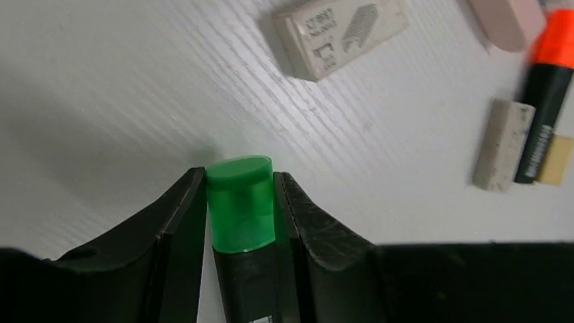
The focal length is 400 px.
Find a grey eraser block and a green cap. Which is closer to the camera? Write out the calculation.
Grey eraser block: pixel (503, 144), depth ~ 22.7 cm
Green cap: pixel (240, 206), depth ~ 14.2 cm
Comparison: 14.2 < 22.7
Answer: green cap
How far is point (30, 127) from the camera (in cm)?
13.9
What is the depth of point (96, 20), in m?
0.140
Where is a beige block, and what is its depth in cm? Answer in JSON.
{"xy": [558, 159], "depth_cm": 24.9}
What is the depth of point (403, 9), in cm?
17.5
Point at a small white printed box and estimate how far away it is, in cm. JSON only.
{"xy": [342, 20], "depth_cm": 16.2}
